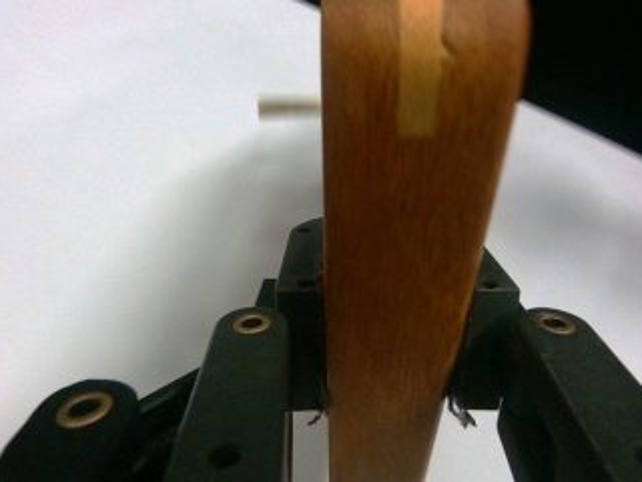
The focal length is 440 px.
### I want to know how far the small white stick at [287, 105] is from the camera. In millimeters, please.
283 millimeters

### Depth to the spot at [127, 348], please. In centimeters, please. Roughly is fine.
17 centimeters

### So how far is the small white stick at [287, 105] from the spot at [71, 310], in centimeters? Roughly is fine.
18 centimeters

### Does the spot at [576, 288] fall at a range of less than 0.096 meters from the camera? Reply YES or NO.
NO

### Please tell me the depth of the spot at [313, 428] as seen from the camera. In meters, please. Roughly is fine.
0.16 meters

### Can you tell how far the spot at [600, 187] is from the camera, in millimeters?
295 millimeters

